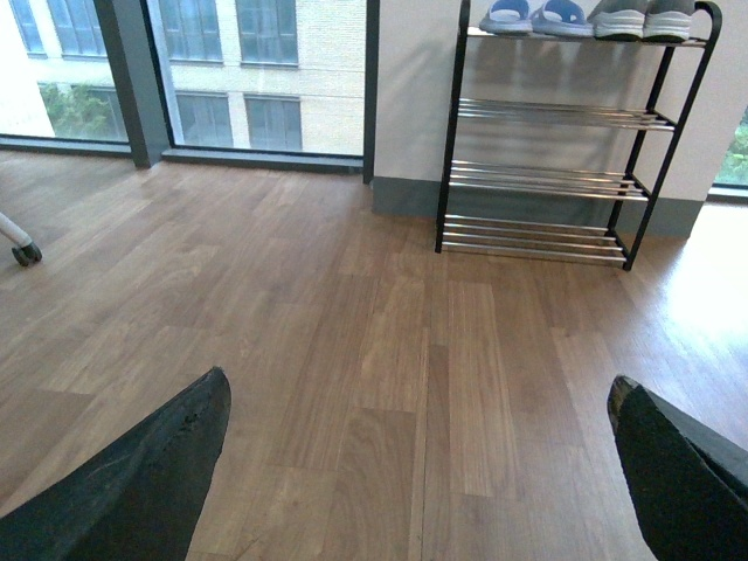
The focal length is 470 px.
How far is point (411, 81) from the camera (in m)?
1.207
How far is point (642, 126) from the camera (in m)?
1.107
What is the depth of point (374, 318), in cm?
98.1
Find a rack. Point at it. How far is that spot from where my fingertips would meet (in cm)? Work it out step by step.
Where the fingertips would meet: at (414, 385), depth ~ 10.2 cm
Rack: at (567, 242), depth ~ 129.7 cm
Forward = object depth - fingertip depth = 129.7 - 10.2 = 119.5 cm
Right of the fingertips ~ 53.2 cm
Down from the fingertips ~ -14.7 cm
Total distance = sqrt(forward**2 + right**2 + down**2) = sqrt(119.5**2 + 53.2**2 + (-14.7)**2) = 131.6 cm
